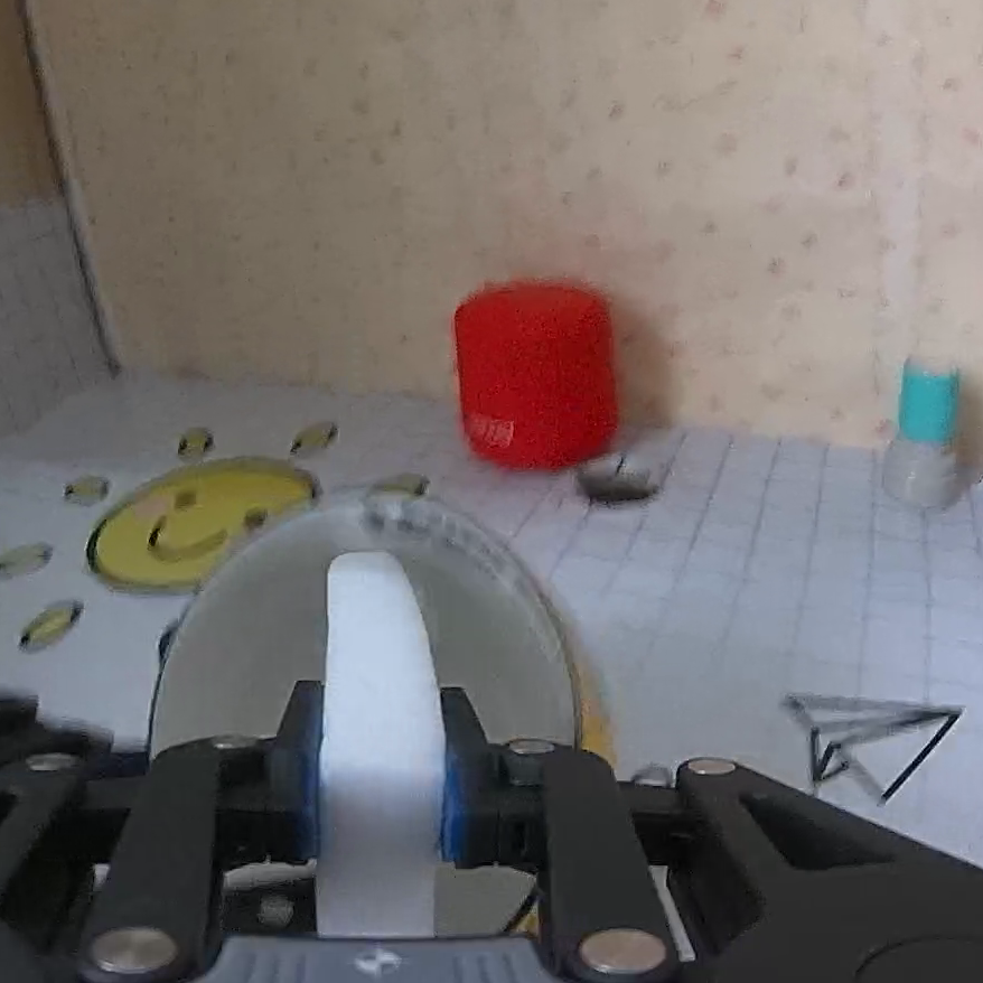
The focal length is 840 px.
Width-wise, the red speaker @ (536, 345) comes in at 7cm.
